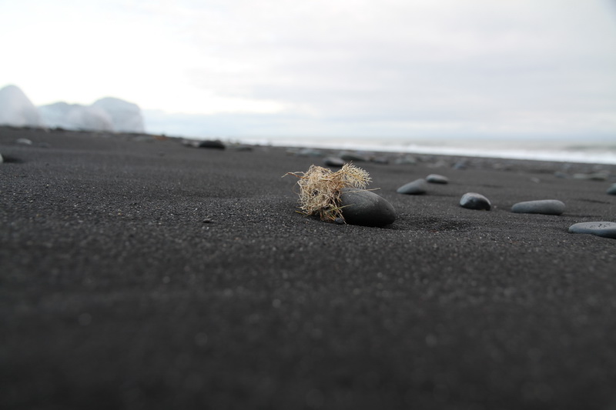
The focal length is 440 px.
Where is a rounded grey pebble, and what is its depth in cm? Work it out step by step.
Pixel: (366, 208)
Edge pixels: (340, 199), (395, 218)
Size in the image = sqrt((395 - 340)^2 + (218 - 199)^2) = 58 px
Real size ≈ 5.1 cm
Depth = focal length * real size / size in the image = 440 * 5.1 / 58 = 38.7 cm
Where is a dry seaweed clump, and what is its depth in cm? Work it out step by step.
Pixel: (327, 189)
Edge pixels: (299, 201), (366, 171)
Size in the image = sqrt((366 - 299)^2 + (201 - 171)^2) = 73 px
Real size ≈ 6.7 cm
Depth = focal length * real size / size in the image = 440 * 6.7 / 73 = 40.4 cm
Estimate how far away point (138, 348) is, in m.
0.19
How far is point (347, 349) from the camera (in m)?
0.20
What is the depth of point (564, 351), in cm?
20.5
